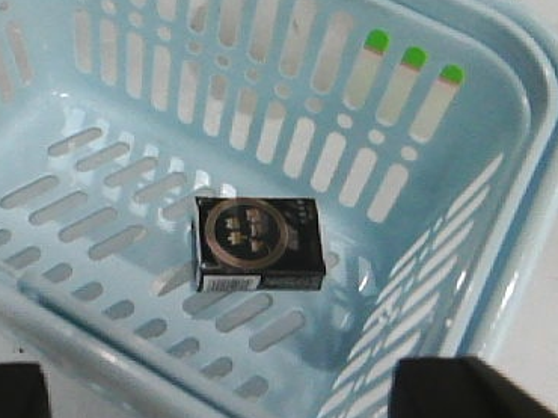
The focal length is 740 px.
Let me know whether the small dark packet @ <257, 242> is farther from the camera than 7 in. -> yep
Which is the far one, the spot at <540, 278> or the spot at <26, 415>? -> the spot at <540, 278>
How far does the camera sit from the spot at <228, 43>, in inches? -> roughly 15.9 in
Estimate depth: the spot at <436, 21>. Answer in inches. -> roughly 13.2 in
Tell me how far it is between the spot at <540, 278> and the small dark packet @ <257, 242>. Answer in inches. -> roughly 7.3 in
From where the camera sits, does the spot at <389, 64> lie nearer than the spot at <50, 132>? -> yep
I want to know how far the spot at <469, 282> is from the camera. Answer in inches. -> roughly 10.1 in
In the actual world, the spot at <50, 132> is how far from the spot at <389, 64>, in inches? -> roughly 9.0 in
